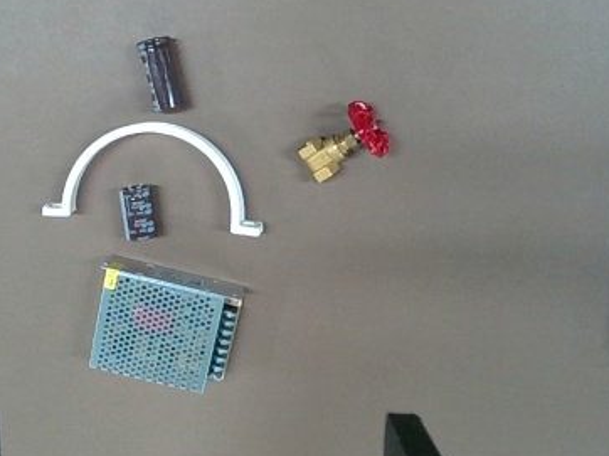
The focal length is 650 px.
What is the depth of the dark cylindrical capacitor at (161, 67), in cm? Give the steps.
Actual size ≈ 6.3 cm
Edges: (154, 37), (172, 111)
Apparent size = √((172 - 154)² + (111 - 37)²) = 76 px
Depth = focal length × actual size / apparent size = 650 × 6.3 / 76 = 53.9 cm
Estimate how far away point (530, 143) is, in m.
0.568
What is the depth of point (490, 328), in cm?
60.5
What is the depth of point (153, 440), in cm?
65.3
